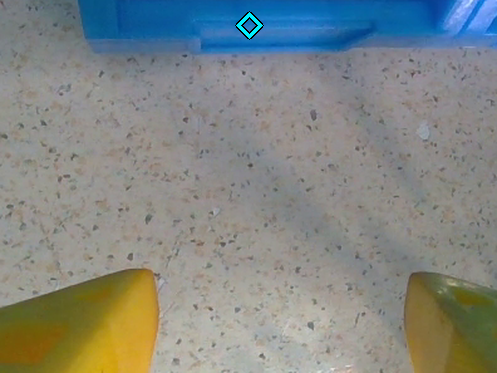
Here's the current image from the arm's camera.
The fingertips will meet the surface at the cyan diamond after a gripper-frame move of 0.013 metres to the left, 0.019 metres up and 0.116 metres forward.
